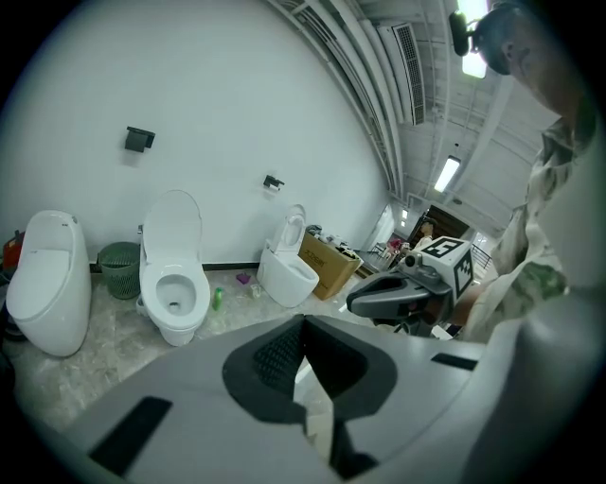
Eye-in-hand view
The distance from the camera to the spot at pixel (295, 180) is 1.68 m.
Depth comparison of the spot at pixel (291, 274) and the spot at pixel (253, 251): the farther is the spot at pixel (253, 251).
Along the camera's viewing axis, the spot at pixel (383, 124) is 1.63 m out.
Measured point to point, the spot at pixel (294, 217) and the spot at pixel (383, 124) are 2.03 m apart.
